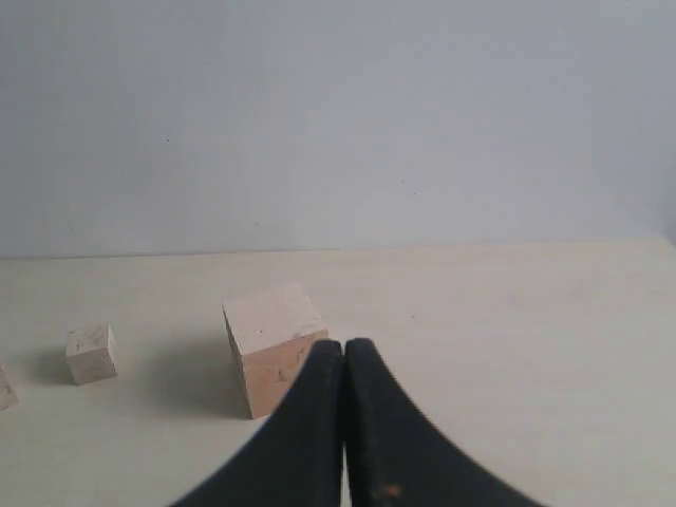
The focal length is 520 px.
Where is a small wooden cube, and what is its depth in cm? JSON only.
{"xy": [90, 348], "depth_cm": 52.1}
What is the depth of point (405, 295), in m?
0.630
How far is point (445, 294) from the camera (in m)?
0.628
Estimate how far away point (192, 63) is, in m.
0.599
